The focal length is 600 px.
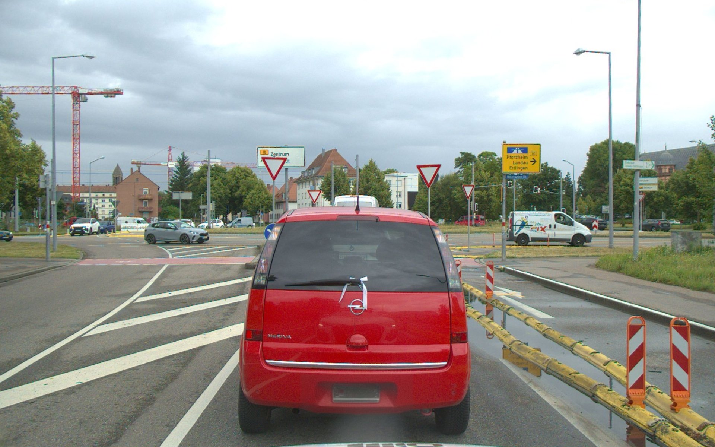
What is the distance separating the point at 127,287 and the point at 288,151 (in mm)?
9915

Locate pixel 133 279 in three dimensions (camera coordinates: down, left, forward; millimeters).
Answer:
(1564, 6297, 16457)

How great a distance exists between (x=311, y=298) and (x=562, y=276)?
13.4m

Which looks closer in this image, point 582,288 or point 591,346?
point 591,346

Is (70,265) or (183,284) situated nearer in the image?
(183,284)

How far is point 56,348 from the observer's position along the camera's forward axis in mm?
7465

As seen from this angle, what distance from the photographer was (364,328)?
3.89 metres

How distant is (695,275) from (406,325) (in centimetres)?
1221

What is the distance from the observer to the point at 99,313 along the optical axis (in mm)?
10391

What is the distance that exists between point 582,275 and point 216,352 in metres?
12.2

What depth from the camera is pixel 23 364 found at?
6.53m

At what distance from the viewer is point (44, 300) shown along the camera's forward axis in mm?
12514

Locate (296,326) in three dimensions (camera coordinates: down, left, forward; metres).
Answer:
(0.66, 0.43, 3.92)

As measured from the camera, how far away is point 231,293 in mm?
12490

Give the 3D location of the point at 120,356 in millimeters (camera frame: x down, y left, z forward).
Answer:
(1500, 2792, 6925)

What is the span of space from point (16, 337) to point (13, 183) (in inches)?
1187

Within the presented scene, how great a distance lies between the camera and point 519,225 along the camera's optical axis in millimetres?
34896

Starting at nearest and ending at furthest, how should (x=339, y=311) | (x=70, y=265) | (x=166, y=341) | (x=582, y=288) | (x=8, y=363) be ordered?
(x=339, y=311)
(x=8, y=363)
(x=166, y=341)
(x=582, y=288)
(x=70, y=265)

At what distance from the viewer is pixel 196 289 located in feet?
44.4

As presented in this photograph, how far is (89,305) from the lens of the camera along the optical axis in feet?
37.7

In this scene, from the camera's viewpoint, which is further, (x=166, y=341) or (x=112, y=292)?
(x=112, y=292)

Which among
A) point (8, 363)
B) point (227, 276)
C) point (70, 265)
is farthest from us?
point (70, 265)

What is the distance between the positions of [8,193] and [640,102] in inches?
1269
